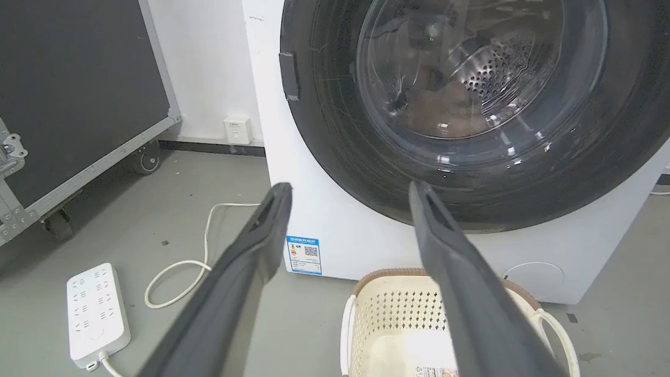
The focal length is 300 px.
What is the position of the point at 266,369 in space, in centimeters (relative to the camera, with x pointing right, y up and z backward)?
(-12.1, -32.2, -54.6)

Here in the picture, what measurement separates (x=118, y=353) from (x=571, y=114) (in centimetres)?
87.2

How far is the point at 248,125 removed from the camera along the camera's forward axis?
1122 mm

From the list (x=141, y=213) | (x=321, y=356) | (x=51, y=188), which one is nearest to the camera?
(x=321, y=356)

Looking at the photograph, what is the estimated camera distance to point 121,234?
2.850ft

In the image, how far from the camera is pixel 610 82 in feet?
1.043

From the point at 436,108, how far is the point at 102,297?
2.560 feet

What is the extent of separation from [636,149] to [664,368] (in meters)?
0.468

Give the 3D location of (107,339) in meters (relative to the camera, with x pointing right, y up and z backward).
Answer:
(-0.428, -0.285, -0.581)

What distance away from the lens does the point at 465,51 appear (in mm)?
394

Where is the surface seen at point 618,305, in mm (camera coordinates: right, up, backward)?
(606, -254, -587)

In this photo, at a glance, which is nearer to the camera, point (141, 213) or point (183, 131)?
point (141, 213)

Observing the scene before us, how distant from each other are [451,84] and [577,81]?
163mm

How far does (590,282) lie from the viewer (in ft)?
1.720

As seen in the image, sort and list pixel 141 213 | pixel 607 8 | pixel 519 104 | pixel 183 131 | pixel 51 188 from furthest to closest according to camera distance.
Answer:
pixel 183 131, pixel 141 213, pixel 51 188, pixel 519 104, pixel 607 8

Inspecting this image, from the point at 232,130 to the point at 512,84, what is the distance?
0.983 m

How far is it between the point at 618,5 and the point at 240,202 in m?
0.944

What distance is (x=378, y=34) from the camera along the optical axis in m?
0.390

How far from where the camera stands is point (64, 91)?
74.0 cm

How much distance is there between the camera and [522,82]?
1.305 feet

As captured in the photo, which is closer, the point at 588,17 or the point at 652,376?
the point at 588,17

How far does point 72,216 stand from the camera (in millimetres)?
953

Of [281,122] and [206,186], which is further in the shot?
[206,186]
